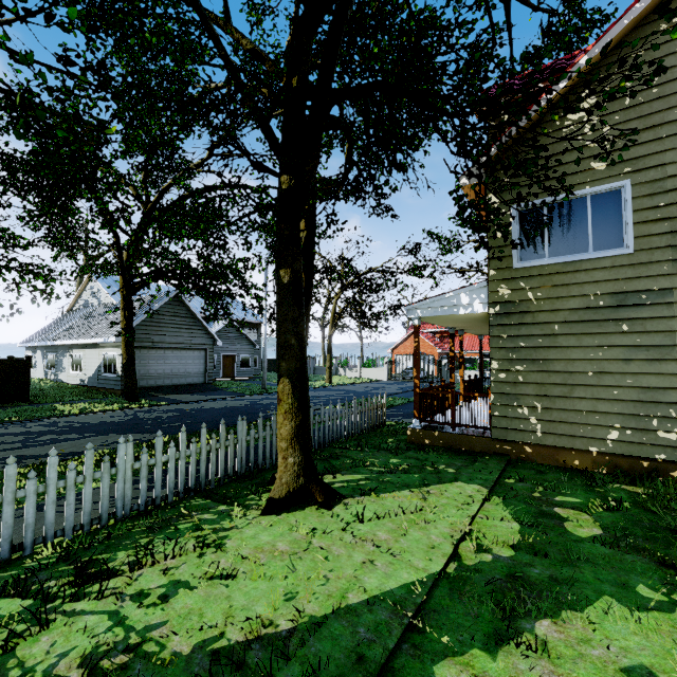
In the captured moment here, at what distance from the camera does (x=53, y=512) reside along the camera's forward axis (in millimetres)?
3977

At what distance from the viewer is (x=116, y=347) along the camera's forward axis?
19.7 m

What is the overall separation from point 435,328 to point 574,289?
40.6 metres

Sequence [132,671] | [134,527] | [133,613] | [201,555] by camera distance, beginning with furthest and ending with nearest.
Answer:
[134,527] > [201,555] > [133,613] > [132,671]

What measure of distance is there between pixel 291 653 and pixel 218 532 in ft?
6.76

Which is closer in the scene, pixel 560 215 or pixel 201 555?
pixel 201 555

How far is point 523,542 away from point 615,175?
682 centimetres

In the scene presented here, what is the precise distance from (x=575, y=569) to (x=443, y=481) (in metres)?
2.43

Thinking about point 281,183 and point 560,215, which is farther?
point 560,215

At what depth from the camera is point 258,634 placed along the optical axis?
258cm

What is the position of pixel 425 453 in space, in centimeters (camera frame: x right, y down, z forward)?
(195, 256, 756)

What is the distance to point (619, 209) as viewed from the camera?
6.46 meters

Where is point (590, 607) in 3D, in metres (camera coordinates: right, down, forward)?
(2.16, 2.31, 2.90)

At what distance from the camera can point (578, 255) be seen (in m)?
6.75

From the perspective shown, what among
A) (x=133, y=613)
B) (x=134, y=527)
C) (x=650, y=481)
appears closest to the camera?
(x=133, y=613)

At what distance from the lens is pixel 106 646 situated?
2475 mm

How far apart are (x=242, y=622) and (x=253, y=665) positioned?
43cm

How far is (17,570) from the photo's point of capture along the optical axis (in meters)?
3.47

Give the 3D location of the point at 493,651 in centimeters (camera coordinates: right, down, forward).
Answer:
(113, 228, 246)

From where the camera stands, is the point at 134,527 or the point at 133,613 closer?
the point at 133,613

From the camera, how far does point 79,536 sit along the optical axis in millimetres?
3982

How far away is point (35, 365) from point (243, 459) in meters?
31.4

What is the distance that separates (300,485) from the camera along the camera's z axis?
16.0 ft
